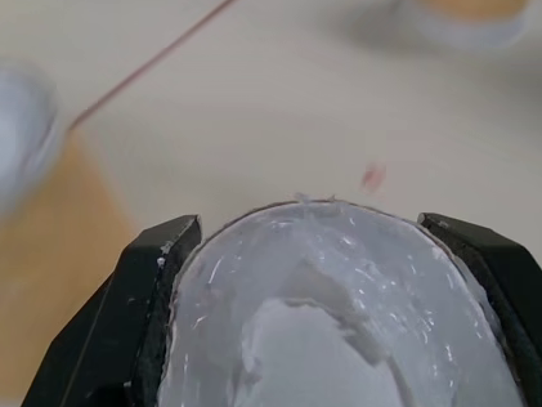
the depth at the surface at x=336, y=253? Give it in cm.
7.6
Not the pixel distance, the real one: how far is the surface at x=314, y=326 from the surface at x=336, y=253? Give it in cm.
1.2
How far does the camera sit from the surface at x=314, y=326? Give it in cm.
7.1
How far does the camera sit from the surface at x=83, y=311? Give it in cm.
7.2
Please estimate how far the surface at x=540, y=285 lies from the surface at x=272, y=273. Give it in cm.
3.7
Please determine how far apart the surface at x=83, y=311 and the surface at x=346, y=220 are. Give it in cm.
4.1
